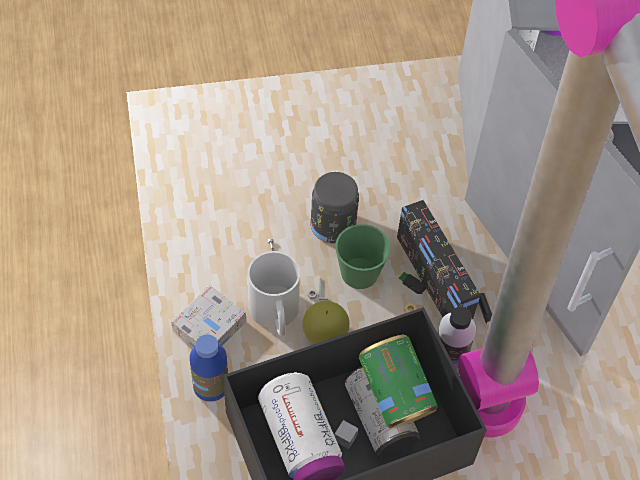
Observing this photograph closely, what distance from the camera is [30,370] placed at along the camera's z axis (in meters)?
2.55

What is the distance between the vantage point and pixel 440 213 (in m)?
1.84

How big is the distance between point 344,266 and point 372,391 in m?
0.21

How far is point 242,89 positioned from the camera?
1.97m

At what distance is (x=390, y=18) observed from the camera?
3190mm

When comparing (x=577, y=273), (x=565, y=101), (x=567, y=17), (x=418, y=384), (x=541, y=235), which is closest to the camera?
(x=567, y=17)

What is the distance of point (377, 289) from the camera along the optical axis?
176.2cm

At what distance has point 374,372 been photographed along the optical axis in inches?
60.03

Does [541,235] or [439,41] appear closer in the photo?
[541,235]

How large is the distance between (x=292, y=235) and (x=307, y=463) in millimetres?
452

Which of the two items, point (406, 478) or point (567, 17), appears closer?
point (567, 17)

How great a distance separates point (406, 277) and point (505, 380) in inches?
11.56

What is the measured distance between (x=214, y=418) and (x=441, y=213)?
19.90 inches

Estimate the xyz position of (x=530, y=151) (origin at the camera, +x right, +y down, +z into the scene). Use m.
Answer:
(0.296, -0.124, 1.598)

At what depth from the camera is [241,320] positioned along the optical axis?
1702 millimetres

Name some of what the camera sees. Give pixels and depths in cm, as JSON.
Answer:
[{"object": "bottle", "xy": [457, 333], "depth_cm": 161.8}, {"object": "plug", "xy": [412, 283], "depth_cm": 175.8}]

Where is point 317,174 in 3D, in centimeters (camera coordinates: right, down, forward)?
(-0.4, -10.8, 187.9)

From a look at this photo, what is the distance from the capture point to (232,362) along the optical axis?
5.523 ft
